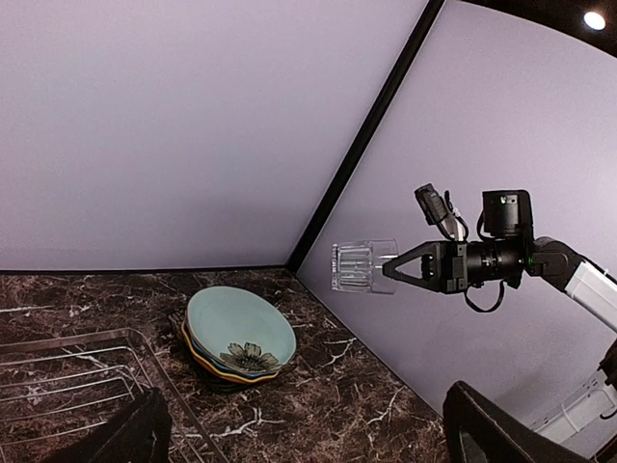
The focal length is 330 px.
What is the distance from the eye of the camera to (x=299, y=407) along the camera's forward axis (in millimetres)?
517

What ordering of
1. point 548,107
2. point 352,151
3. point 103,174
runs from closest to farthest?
point 103,174 → point 548,107 → point 352,151

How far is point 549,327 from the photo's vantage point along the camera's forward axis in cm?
56.3

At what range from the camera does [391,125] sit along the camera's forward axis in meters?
0.85

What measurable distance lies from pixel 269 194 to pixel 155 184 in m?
0.29

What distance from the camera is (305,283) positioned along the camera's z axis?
101.3 centimetres

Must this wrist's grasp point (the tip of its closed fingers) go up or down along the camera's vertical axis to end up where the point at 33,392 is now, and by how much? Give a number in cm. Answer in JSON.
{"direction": "down", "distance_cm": 15.1}

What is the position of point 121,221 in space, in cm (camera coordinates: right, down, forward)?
(-34.0, -2.2, 56.8)

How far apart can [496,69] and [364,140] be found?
41.0cm

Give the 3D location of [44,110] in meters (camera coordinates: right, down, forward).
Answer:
(-0.380, -0.181, 0.366)

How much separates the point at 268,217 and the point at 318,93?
1.096ft

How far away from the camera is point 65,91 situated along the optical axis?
1.225 ft

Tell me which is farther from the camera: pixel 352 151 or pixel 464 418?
pixel 352 151

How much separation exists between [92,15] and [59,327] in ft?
1.53

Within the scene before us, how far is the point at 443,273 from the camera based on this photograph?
39.1cm

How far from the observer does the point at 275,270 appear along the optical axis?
920 millimetres

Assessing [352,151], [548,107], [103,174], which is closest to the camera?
[103,174]

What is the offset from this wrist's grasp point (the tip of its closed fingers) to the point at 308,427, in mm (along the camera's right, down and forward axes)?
(11, 268, 391)

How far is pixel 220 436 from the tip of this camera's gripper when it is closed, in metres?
0.40

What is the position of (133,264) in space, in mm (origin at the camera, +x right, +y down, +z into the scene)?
(-352, 67, 635)

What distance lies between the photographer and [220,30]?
1.583ft

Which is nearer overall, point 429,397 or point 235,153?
point 235,153

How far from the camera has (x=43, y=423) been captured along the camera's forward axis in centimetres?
26.9

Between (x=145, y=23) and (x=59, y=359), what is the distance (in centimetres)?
51.0

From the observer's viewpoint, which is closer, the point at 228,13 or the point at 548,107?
the point at 228,13

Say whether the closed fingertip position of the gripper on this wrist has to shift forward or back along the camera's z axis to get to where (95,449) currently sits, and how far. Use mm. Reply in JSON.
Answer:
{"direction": "back", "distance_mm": 38}

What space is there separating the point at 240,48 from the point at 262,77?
0.266ft
